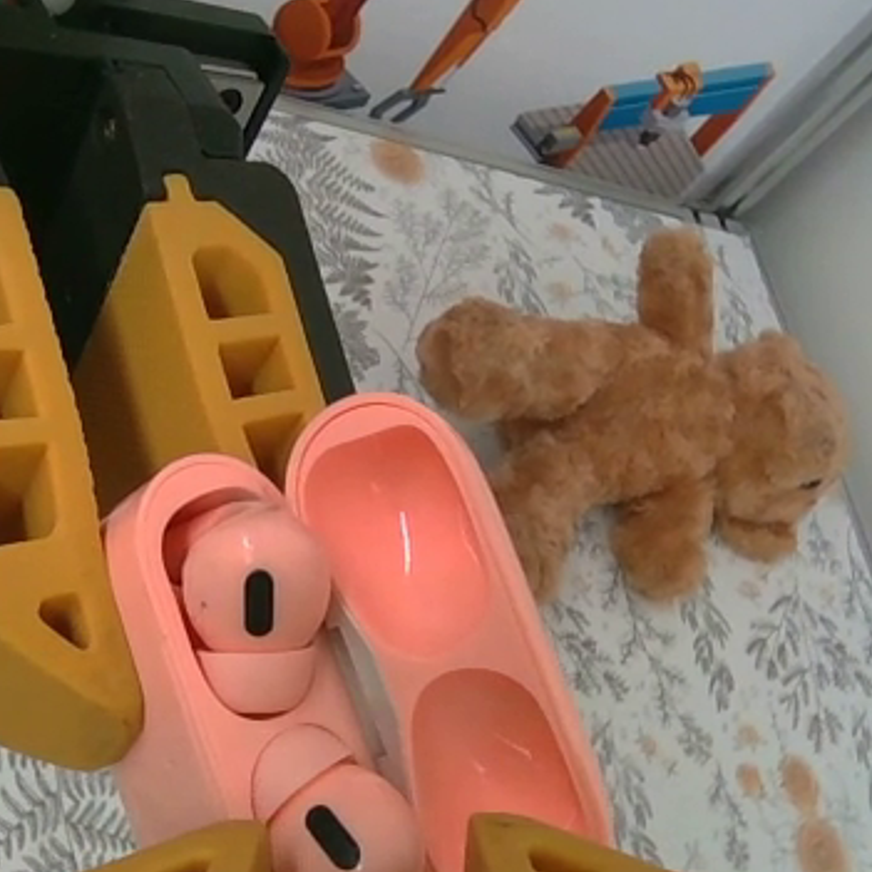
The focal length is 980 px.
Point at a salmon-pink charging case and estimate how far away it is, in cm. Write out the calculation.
Pixel: (440, 696)
Endpoints: (122, 793), (540, 627)
Apparent span = sqrt((540 - 122)^2 + (793 - 627)^2) = 450 px
Real span: about 5.0 cm
Distance = focal length * real span / apparent span = 980 * 5.0 / 450 = 10.9 cm
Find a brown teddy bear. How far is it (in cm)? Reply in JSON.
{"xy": [662, 426], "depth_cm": 54.7}
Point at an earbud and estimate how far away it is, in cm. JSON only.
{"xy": [346, 835], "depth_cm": 9.4}
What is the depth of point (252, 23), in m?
0.156
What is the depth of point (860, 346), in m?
0.776
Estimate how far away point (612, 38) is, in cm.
71.8
